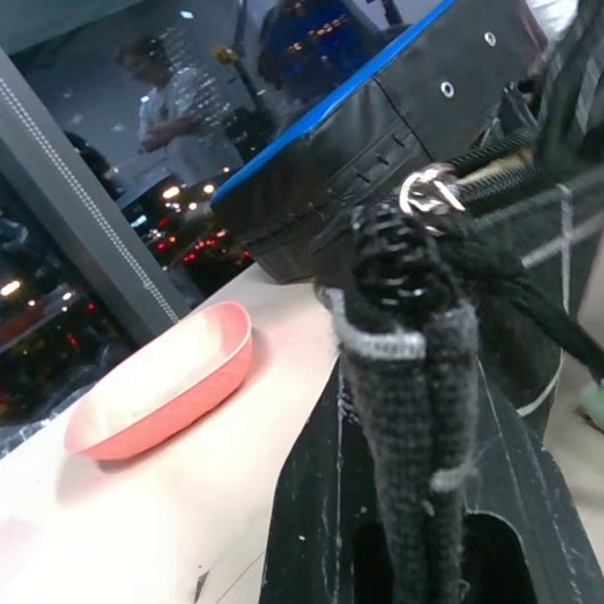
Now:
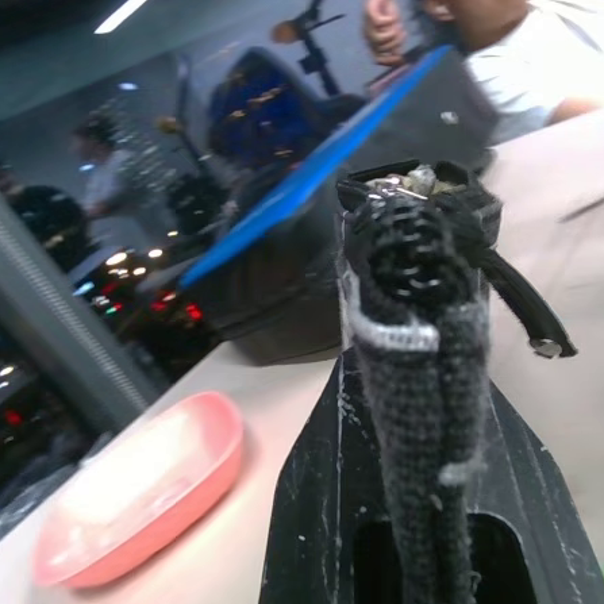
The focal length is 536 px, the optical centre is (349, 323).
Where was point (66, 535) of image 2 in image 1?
[93, 417]
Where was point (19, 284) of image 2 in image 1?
[72, 202]
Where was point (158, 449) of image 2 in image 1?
[180, 350]
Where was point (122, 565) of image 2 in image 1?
[138, 443]
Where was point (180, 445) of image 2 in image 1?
[200, 347]
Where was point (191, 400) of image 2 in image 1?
[212, 309]
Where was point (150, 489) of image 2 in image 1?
[170, 384]
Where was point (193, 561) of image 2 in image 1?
[199, 443]
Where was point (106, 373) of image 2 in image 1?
[149, 291]
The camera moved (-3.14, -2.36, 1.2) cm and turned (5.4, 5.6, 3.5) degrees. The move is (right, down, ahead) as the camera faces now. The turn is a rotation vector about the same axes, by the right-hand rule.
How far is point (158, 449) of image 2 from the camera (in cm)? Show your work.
In image 1: (180, 350)
Lens distortion: small
Corrected for the turn = (180, 350) rotated by (-5.4, -5.6, -3.5) degrees = (122, 415)
Shift in x = 122 - 158 = -36 px
Pixels from centre = 122 - 349 = -227 px
Depth = (focal length * move right - pixels from centre * move ahead) / shift = (536 * (-3.14) - (-227) * 1.2) / (-36) = (-1683.04 - (-272.4)) / (-36) = -1410.64 / (-36) = 39.2 cm
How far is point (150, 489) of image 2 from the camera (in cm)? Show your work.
In image 1: (170, 384)
Lens distortion: small
Corrected for the turn = (170, 384) rotated by (-5.4, -5.6, -3.5) degrees = (112, 452)
Shift in x = 112 - 150 = -38 px
Pixels from centre = 112 - 349 = -237 px
Depth = (focal length * move right - pixels from centre * move ahead) / shift = (536 * (-3.14) - (-237) * 1.2) / (-38) = (-1683.04 - (-284.4)) / (-38) = -1398.64 / (-38) = 36.8 cm
